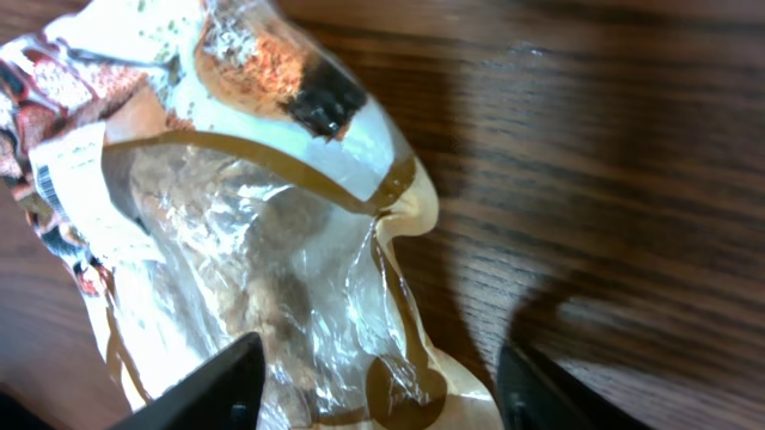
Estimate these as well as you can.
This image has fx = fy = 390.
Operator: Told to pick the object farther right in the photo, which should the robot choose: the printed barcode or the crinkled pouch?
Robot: The crinkled pouch.
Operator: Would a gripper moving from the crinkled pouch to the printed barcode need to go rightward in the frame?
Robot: No.
